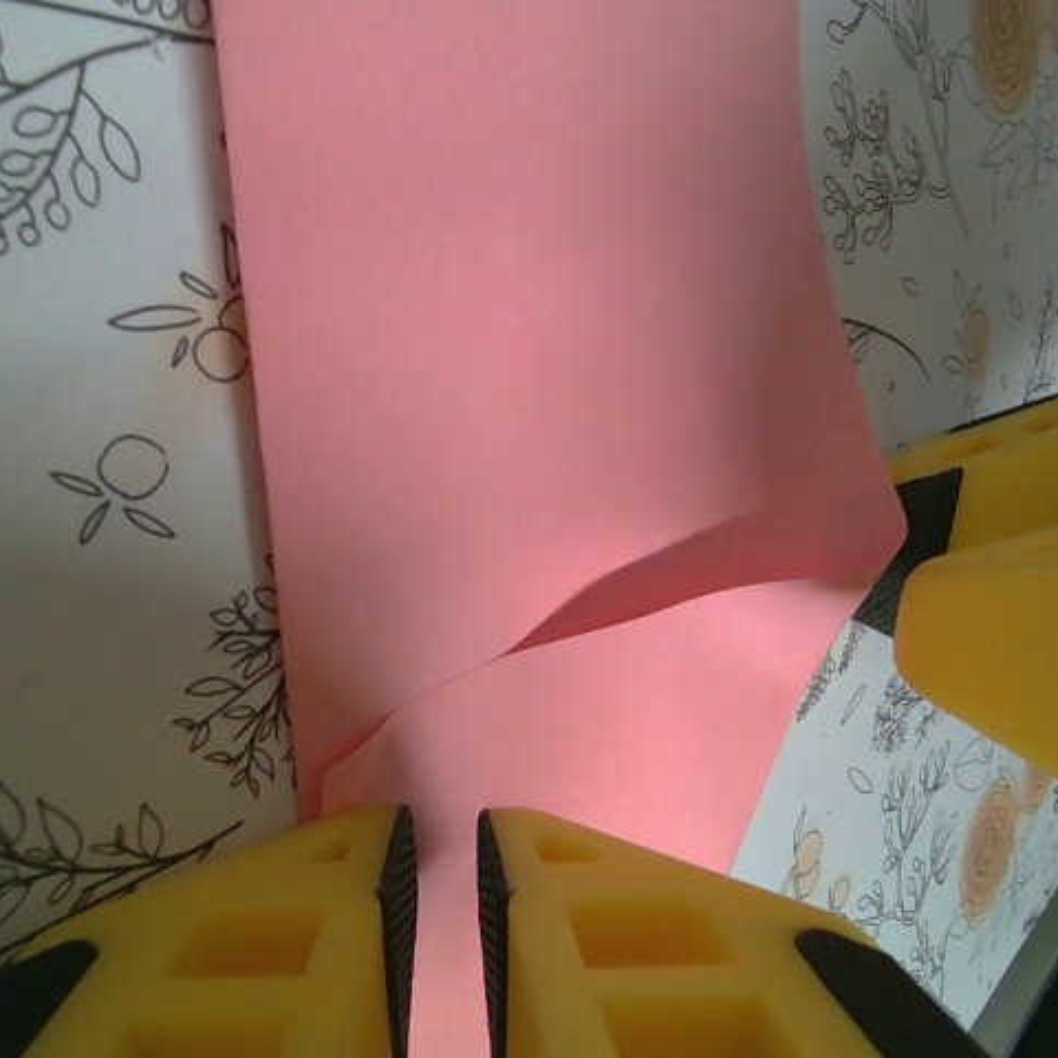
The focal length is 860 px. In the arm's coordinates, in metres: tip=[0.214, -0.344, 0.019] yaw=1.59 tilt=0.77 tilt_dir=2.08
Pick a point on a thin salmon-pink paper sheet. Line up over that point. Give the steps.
Thin salmon-pink paper sheet: at (576, 474)
Going straight down, the gripper lands at: (430, 836)
Error right in the image ≈ 0.021 m
Error up in the image ≈ 0.039 m
Image right, in the arm's axes = (cos(yaw), sin(yaw)) = (cos(1.59), sin(1.59)) = (-0.019, 1.000)
Image up, in the arm's axes = (-sin(yaw), cos(yaw)) = (-1.000, -0.019)
Move = error right × image right + error up × image up = 0.021 × (-0.019, 1.000) + 0.039 × (-1.000, -0.019) = (-0.039, 0.020) m
Goal = tip + move = (0.214, -0.344) + (-0.039, 0.020) = (0.175, -0.324) m
Distance to move = √((-0.039)² + 0.020²) = 0.044 m
Lined up already (within 0.02 m)? 0.044 ≥ 0.02, so no
